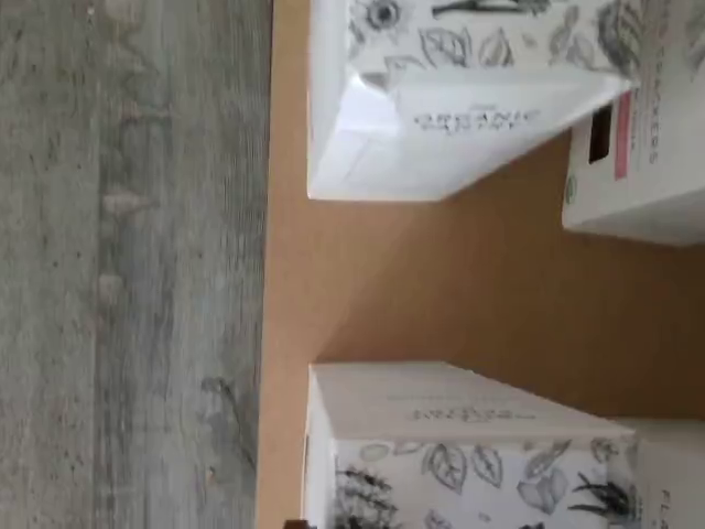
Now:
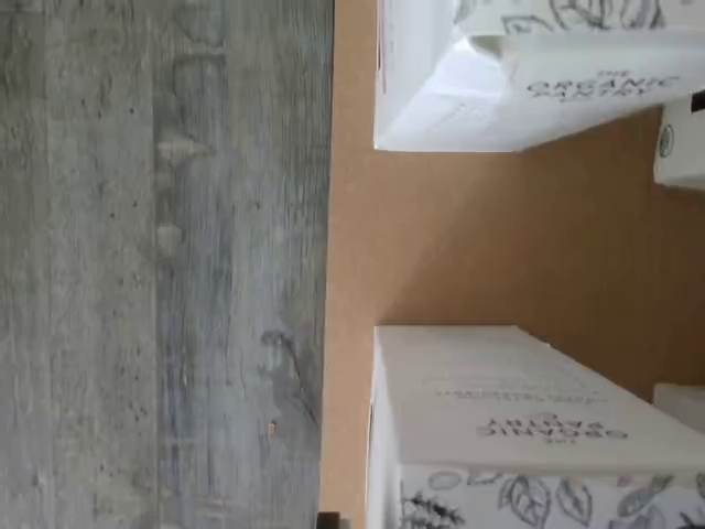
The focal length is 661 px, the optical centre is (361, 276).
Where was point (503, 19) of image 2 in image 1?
[386, 58]
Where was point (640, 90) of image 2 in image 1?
[510, 124]
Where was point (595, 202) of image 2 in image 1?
[509, 246]
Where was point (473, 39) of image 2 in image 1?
[363, 75]
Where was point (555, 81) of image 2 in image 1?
[436, 113]
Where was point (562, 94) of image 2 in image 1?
[445, 127]
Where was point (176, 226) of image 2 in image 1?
[118, 275]
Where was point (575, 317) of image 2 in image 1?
[495, 353]
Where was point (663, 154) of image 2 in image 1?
[569, 202]
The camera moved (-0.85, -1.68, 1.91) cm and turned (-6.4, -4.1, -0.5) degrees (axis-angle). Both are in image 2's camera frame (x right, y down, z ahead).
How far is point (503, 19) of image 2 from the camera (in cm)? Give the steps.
Same point in image 1: (386, 58)
Lens distortion: small
Corrected for the turn = (386, 58) rotated by (6.4, 4.1, 0.5) degrees = (438, -28)
Disparity in x = 438 - 503 = -65 px
Pixels from centre = 438 - 361 = 77 px
Depth = (focal length * move right - pixels from centre * move ahead) / disparity = (661 * (-0.85) - 77 * 1.91) / (-65) = (-561.85 - 147.07) / (-65) = -708.92 / (-65) = 10.9 cm
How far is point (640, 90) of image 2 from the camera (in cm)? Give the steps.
Same point in image 1: (510, 124)
Lens distortion: small
Corrected for the turn = (510, 124) rotated by (6.4, 4.1, 0.5) degrees = (568, 42)
Disparity in x = 568 - 640 = -72 px
Pixels from centre = 568 - 361 = 207 px
Depth = (focal length * move right - pixels from centre * move ahead) / disparity = (661 * (-0.85) - 207 * 1.91) / (-72) = (-561.85 - 395.37) / (-72) = -957.22 / (-72) = 13.3 cm
